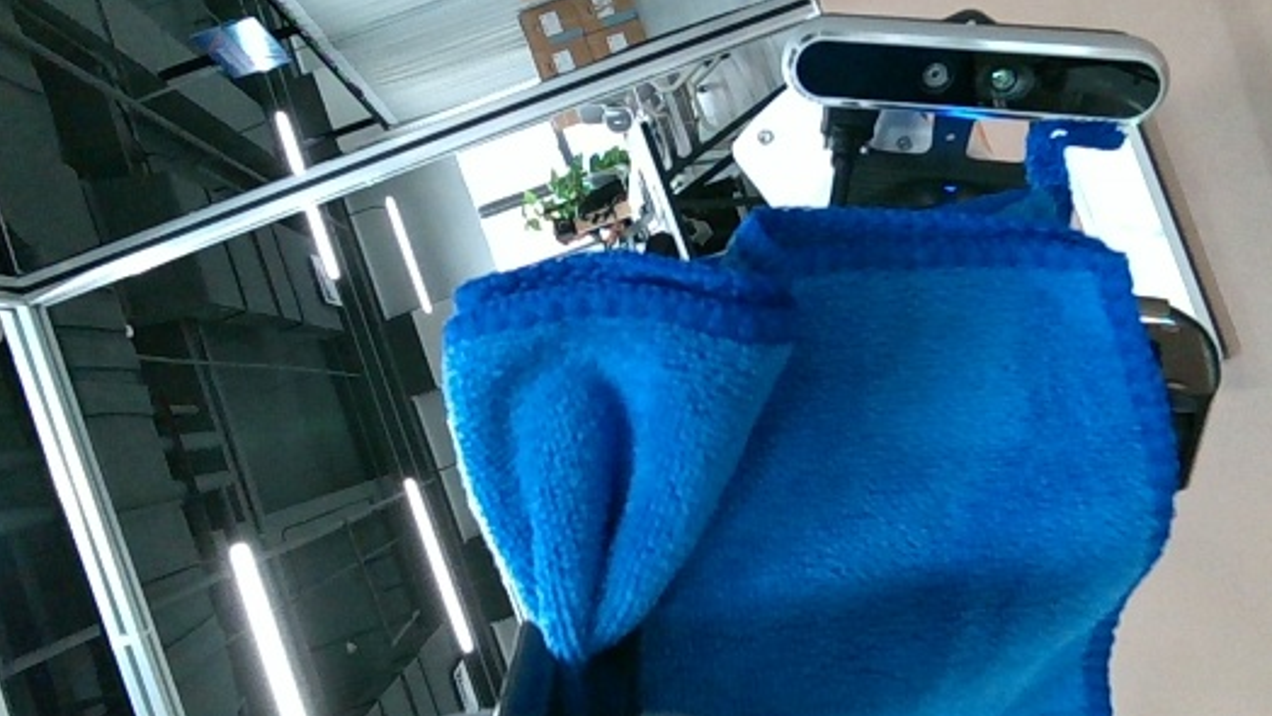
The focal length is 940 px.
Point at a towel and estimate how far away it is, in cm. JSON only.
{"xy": [855, 459], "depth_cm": 14.5}
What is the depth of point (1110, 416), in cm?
14.3
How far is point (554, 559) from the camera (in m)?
0.14
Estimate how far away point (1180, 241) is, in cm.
65.2
